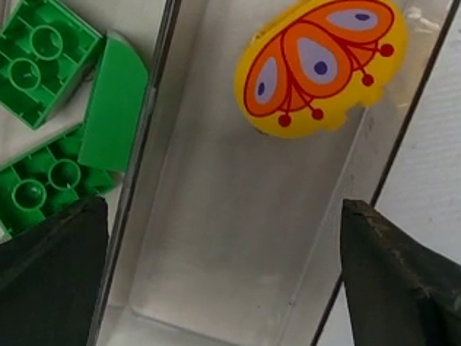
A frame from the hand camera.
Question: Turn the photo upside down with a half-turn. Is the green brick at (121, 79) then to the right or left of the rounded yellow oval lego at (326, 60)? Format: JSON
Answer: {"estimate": "right"}

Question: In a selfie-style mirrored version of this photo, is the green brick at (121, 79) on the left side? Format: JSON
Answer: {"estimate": "no"}

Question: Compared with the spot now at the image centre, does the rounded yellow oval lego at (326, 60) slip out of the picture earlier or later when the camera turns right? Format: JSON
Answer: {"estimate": "later"}

